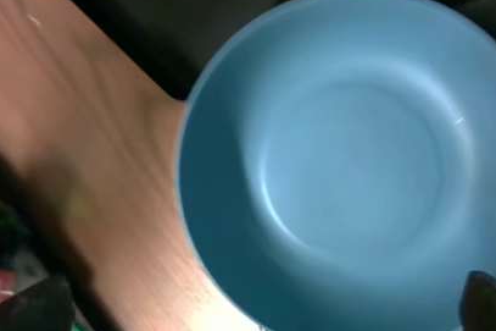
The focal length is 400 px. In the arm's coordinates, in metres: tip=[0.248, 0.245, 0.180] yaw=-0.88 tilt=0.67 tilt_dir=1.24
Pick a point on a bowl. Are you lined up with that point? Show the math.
Bowl: pixel (363, 171)
Spot straight below the gripper: (375, 248)
Offset right in the image ≈ -0.006 m
Offset up in the image ≈ 0.052 m
Image right, in the arm's axes = (cos(yaw), sin(yaw)) = (cos(-0.88), sin(-0.88)) = (0.637, -0.771)
Image up, in the arm's axes = (-sin(yaw), cos(yaw)) = (0.771, 0.637)
Move = offset right * image right + offset up * image up = -0.006 * (0.637, -0.771) + 0.052 * (0.771, 0.637) = (0.036, 0.038) m
Goal = tip + move = (0.248, 0.245) + (0.036, 0.038) = (0.284, 0.283) m
Distance to move = sqrt(0.036^2 + 0.038^2) = 0.052 m
Lined up (within 0.02 m)? 0.052 >= 0.02, so no
